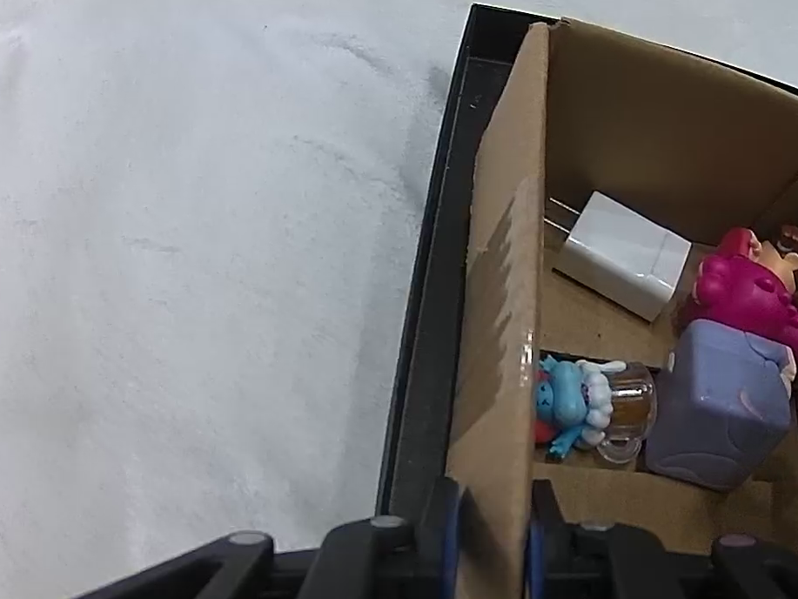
**Pushing the purple cube at (720,413) from its right side in the image, would it travel toward the middle or the edge of the photo?
A) the edge
B) the middle**
B

**To get the purple cube at (720,413) out of the picture by the longest sideways route, do I slide it left or right?
A) right
B) left**
B

